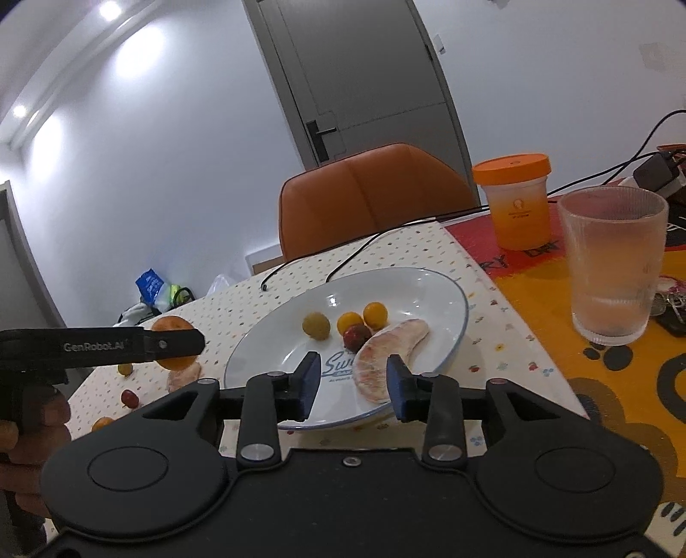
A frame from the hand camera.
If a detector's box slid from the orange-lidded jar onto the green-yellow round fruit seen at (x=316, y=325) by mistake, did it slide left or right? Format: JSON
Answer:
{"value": "left"}
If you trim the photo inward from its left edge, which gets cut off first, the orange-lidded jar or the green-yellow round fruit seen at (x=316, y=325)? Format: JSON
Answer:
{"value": "the green-yellow round fruit"}
